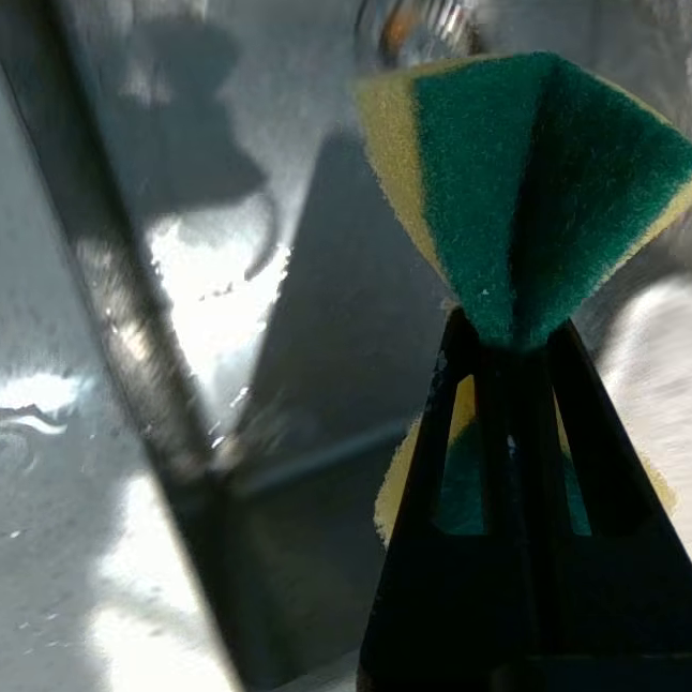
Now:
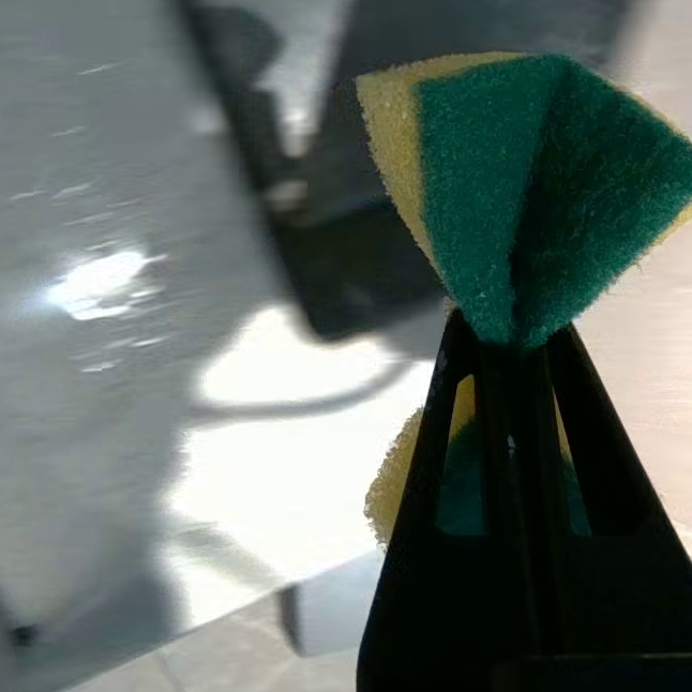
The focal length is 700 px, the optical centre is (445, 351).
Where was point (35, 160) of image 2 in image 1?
[11, 563]
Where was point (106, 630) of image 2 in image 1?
out of view
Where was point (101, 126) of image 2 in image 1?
[77, 530]
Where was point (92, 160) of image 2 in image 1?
[66, 559]
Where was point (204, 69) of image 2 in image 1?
[178, 473]
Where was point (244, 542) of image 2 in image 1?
out of view
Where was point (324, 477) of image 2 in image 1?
out of view
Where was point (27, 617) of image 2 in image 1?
out of view
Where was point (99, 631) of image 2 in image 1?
out of view
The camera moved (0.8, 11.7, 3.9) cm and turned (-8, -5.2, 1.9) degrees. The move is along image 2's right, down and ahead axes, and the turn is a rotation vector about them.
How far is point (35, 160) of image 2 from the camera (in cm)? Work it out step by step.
In image 1: (11, 563)
Lens distortion: small
With the camera's turn undone = (11, 563) rotated by (8, 5.2, -1.9) degrees = (111, 464)
Parallax in y = 464 - 160 = 304 px
Pixels from centre = 464 - 351 = 113 px
Depth = (focal length * move down - pixels from centre * move ahead) / parallax = (700 * 11.7 - 113 * 3.9) / 304 = (8190 - 440.7) / 304 = 7749.3 / 304 = 25.5 cm
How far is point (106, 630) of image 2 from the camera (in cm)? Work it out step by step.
In image 1: out of view, so can't triangulate
Depth ~ 30.1 cm
